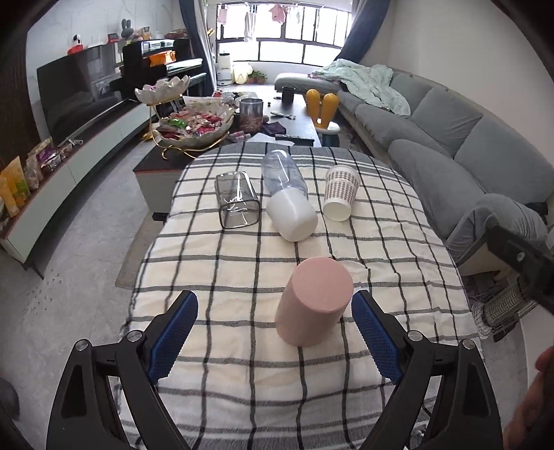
Side to side, the width of the checked paper cup @ column 339, row 196 is about 0.059 metres.
Comparing how far the checked tablecloth @ column 242, row 263 and the pink cup @ column 313, row 300 are from the camera, the farther is the checked tablecloth.
distance from the pink cup @ column 313, row 300 to the checked tablecloth @ column 242, row 263 is roughly 0.163 metres
